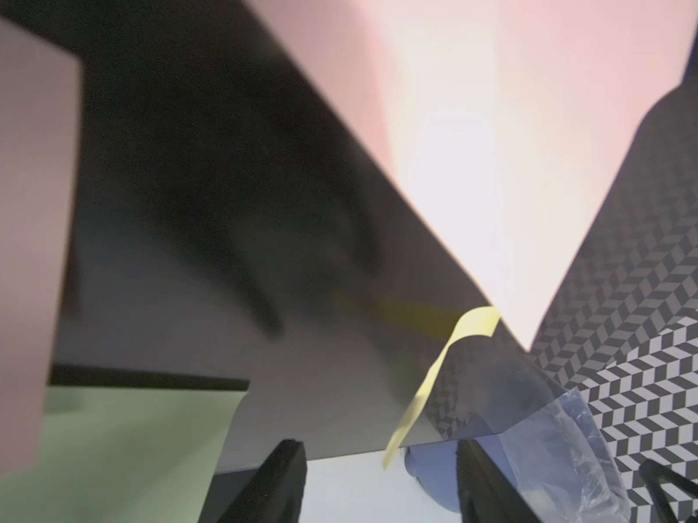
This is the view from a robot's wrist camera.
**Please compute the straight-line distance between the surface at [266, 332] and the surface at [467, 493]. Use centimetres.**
6.9 centimetres

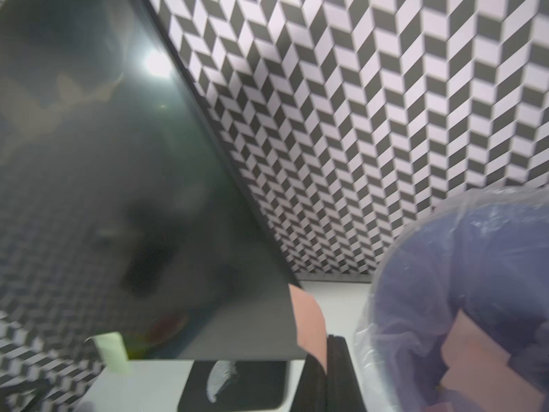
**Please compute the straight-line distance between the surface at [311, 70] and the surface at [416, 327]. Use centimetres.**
31.4 centimetres

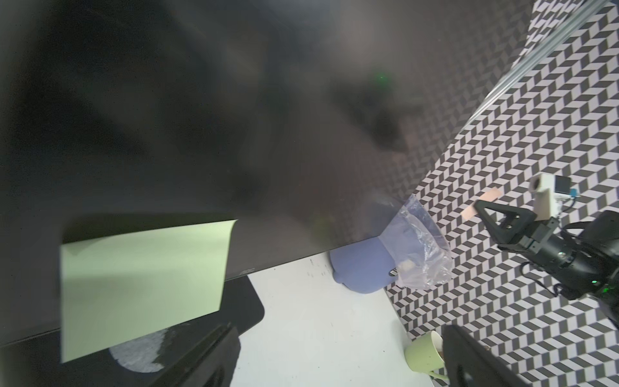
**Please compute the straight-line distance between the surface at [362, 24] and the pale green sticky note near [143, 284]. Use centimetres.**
18.7 centimetres

